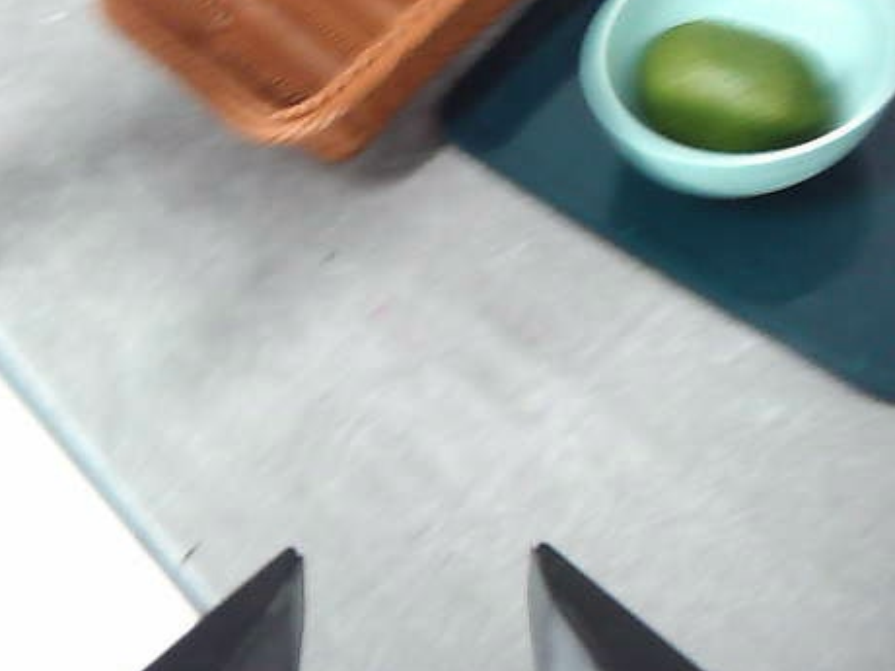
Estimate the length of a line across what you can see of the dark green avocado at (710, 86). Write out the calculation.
True size ≈ 7.8 cm
Edge pixels: (636, 80), (831, 96)
Apparent size = √((831 - 636)² + (96 - 80)²) = 196 px
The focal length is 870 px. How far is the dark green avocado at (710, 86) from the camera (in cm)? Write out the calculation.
Depth = focal length · true size / apparent size = 870 · 7.8 / 196 = 34.6 cm
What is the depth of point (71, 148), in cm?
52.7
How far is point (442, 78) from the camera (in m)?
0.469
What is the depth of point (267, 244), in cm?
45.4
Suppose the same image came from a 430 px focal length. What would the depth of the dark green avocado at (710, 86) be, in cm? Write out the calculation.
Depth = focal length · true size / apparent size = 430 · 7.8 / 196 = 17.1 cm
